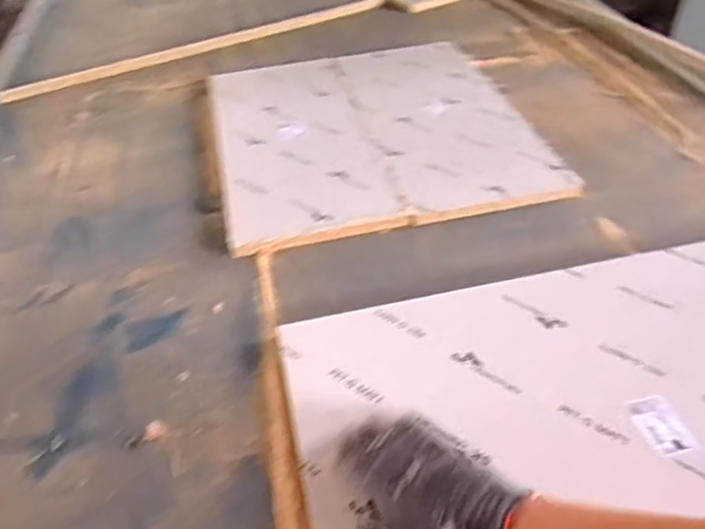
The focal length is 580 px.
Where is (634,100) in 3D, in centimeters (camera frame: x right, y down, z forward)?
(54.5, -31.7, 112.5)

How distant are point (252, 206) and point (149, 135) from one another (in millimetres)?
361

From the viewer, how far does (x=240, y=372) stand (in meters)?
0.649

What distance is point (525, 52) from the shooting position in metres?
1.337

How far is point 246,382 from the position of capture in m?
0.638

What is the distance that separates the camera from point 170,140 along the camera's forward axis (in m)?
1.061

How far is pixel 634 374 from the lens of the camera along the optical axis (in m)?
0.604

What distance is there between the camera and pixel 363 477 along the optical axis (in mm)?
514

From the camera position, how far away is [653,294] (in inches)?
26.91

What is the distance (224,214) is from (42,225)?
0.288 m

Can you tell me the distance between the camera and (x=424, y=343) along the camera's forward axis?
652 mm

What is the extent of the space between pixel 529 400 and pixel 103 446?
17.23 inches

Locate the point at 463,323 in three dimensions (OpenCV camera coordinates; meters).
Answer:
(0.126, 0.068, 0.661)

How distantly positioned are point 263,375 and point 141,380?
140 millimetres

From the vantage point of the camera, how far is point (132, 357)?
26.54 inches

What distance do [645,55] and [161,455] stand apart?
128.8cm

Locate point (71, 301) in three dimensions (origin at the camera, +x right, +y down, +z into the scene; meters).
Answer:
(-0.362, 0.048, 0.742)

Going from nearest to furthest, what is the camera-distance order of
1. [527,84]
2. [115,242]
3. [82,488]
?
[82,488] < [115,242] < [527,84]

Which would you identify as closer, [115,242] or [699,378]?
[699,378]

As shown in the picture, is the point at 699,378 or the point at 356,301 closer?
the point at 699,378

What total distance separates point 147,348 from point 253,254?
19.6 centimetres

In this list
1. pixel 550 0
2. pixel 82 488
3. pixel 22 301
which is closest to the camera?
pixel 82 488

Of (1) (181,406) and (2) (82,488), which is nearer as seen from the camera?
(2) (82,488)
